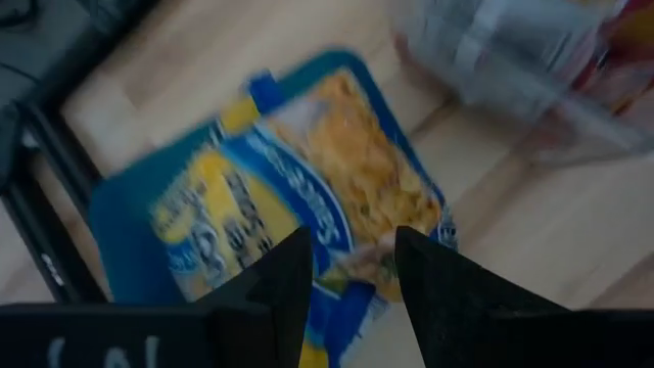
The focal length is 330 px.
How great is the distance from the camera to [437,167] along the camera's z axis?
0.660 feet

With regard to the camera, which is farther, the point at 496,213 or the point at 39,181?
the point at 39,181

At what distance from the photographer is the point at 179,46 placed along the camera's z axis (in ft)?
0.81

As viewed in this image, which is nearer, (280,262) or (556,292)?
(280,262)

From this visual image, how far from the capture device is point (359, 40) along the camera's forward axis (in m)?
0.22

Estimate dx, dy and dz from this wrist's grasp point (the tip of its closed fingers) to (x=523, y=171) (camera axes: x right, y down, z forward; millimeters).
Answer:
(104, -28, 83)

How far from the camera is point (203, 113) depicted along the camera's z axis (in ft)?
0.78

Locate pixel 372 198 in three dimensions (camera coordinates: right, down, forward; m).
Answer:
(0.016, 0.004, 0.119)

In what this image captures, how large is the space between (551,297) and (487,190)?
2.66 inches

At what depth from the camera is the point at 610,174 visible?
7.23 inches

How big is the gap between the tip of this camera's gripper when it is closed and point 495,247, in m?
0.12

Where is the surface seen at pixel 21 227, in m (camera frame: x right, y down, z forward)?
(-0.233, 0.031, 0.249)

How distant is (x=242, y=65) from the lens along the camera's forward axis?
0.23 metres

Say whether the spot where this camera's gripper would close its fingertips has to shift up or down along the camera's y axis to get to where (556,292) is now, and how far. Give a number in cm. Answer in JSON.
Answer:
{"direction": "down", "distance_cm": 4.0}

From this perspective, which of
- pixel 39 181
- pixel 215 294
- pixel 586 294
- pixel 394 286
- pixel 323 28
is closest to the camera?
pixel 215 294

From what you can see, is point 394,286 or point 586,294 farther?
point 586,294

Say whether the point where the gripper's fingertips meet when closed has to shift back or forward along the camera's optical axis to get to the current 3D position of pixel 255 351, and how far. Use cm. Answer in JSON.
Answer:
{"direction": "back", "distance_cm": 6.1}

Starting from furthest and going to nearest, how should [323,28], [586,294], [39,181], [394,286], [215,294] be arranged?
[39,181]
[323,28]
[586,294]
[394,286]
[215,294]

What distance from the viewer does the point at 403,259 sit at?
9.6 cm

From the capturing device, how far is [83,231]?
0.25 meters

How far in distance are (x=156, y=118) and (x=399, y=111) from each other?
0.17m

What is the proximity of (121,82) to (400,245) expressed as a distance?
0.26 m

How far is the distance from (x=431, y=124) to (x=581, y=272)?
117mm

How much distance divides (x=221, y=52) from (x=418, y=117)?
0.487ft

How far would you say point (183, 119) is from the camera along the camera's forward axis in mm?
239

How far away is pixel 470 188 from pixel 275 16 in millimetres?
177

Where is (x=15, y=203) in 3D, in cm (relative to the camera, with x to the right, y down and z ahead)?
(-24.1, 1.3, 25.2)
